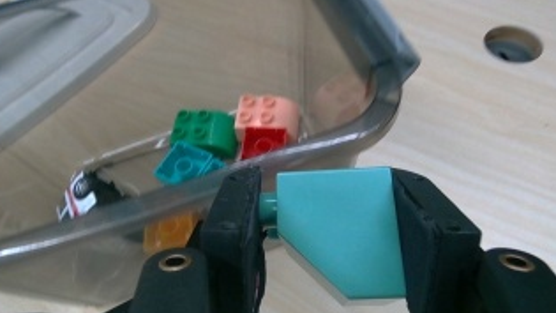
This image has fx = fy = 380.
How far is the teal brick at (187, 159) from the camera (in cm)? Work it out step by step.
Physical span: about 4.2 cm
Edge pixels: (154, 171), (209, 152)
Apparent span = sqrt((209 - 154)^2 + (171 - 152)^2) = 58 px
Distance = focal length * physical span / apparent span = 380 * 4.2 / 58 = 27.5 cm
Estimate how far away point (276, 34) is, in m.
0.278
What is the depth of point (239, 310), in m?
0.078
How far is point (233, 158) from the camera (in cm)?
30.2
